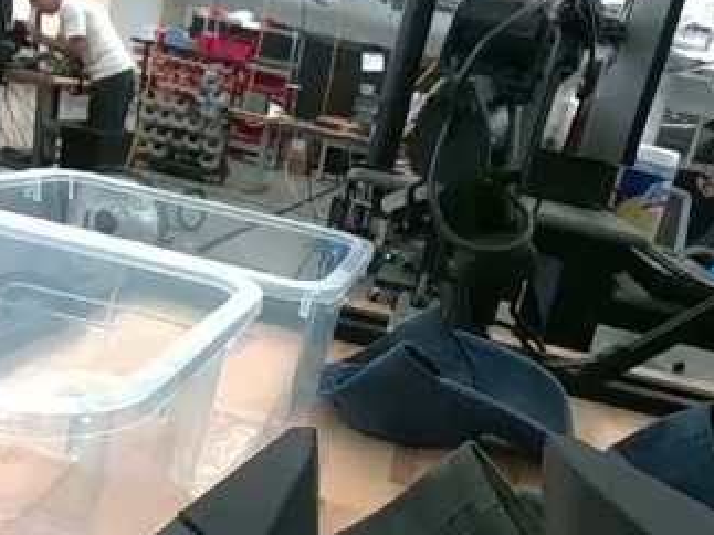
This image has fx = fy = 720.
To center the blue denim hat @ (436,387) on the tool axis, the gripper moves 1.3 in to the right and 6.3 in down.
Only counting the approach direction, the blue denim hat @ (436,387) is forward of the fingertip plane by 15.3 in.
